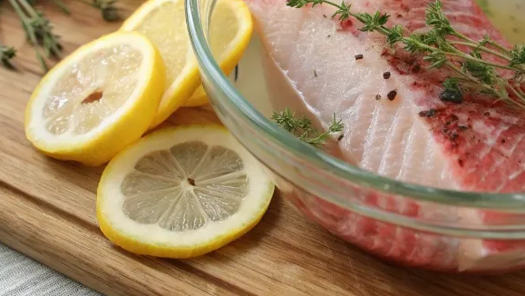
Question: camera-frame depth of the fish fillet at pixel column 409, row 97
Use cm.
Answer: approximately 34.8 centimeters

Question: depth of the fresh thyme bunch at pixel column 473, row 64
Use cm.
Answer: approximately 34.7 centimeters

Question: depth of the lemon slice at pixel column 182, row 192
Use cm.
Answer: approximately 36.0 centimeters

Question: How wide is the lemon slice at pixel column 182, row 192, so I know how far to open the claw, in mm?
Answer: approximately 58 millimeters

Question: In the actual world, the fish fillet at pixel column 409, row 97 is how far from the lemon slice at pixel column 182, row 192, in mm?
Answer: approximately 83 millimeters

